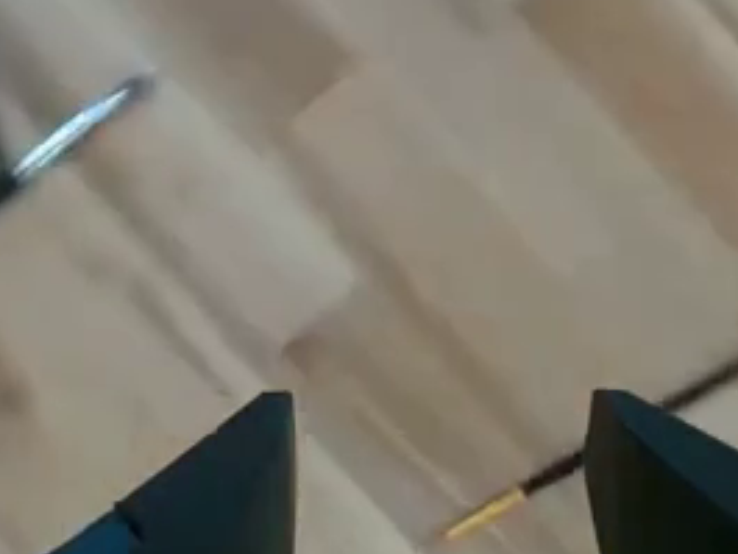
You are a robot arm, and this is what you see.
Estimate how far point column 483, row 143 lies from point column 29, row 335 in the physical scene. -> 15.2 cm
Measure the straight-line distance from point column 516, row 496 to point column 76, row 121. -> 17.8 cm
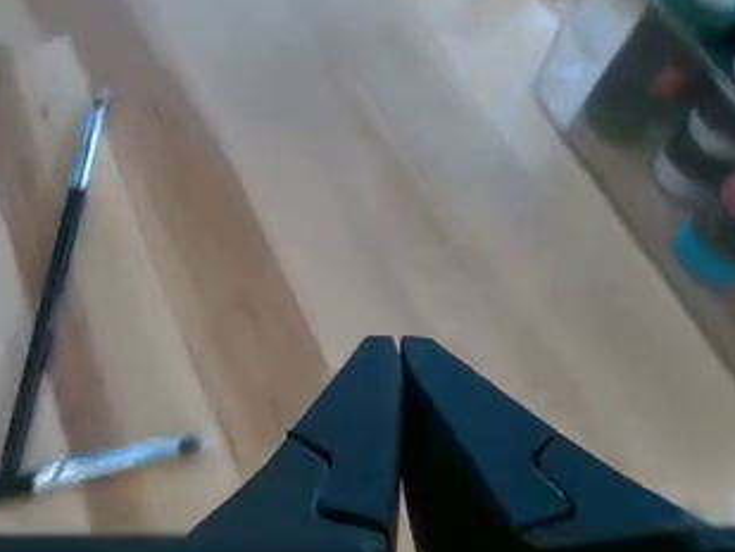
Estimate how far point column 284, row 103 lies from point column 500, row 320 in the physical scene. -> 13.1 cm
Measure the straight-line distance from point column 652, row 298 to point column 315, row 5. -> 21.1 cm
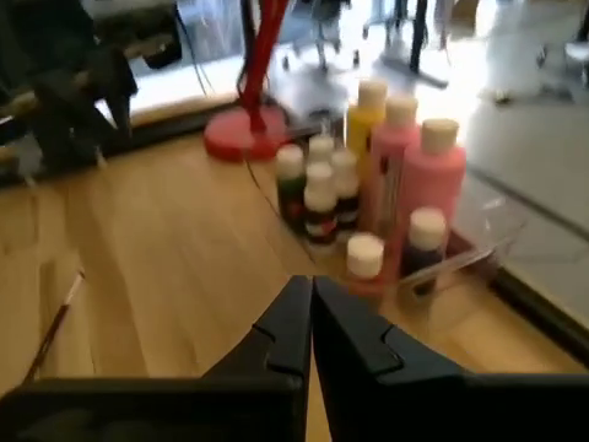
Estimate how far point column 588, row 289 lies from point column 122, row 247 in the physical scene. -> 161.2 cm
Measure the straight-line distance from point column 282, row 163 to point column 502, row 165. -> 203.1 cm
